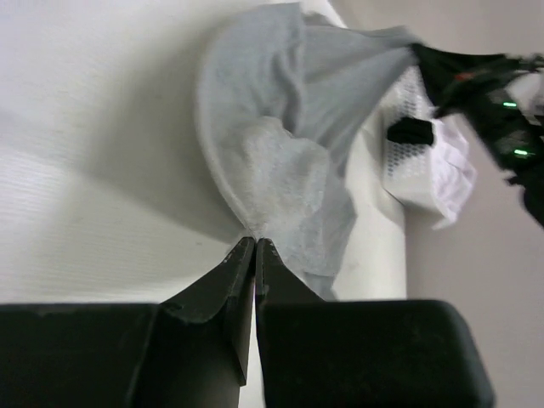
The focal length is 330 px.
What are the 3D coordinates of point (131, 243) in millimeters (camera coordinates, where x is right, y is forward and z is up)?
(-106, 260, -27)

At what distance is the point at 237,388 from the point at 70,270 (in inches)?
7.49

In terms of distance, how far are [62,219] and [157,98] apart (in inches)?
5.20

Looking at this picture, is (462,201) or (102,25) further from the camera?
(462,201)

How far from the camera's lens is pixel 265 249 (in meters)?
0.125

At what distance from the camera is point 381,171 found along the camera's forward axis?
72.2cm

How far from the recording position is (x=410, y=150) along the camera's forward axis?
0.682 meters

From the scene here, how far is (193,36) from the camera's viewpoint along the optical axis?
33.1 centimetres

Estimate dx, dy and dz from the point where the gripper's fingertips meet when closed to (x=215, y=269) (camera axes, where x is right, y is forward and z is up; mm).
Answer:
(-11, -45, -3)

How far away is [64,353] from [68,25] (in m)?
0.282

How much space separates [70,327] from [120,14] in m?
0.310

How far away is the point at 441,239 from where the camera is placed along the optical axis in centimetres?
81.2

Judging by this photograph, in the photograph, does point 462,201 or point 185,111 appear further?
point 462,201

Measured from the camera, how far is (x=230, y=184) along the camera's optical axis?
0.267 m

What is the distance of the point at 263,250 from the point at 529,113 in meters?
0.431

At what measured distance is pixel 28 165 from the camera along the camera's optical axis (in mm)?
211

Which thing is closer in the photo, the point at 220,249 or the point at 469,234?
the point at 220,249

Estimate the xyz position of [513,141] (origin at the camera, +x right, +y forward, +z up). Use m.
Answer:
(0.294, 0.388, 0.080)

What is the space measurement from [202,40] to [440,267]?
741mm

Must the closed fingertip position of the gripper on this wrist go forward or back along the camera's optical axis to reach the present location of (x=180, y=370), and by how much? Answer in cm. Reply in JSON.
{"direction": "back", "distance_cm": 10.6}

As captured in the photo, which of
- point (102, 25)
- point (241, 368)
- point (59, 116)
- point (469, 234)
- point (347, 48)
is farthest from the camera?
point (469, 234)

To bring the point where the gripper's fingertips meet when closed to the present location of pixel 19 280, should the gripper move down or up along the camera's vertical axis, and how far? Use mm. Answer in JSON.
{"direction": "down", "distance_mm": 28}

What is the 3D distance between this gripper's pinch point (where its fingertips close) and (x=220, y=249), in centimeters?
19.1

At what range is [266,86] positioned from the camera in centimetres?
33.0

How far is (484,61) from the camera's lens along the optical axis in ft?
1.361

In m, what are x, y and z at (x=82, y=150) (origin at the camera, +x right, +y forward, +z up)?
(-0.132, 0.237, 0.042)

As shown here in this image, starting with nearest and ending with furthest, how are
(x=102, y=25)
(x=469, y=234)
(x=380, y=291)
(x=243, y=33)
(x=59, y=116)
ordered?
(x=59, y=116) → (x=102, y=25) → (x=243, y=33) → (x=380, y=291) → (x=469, y=234)
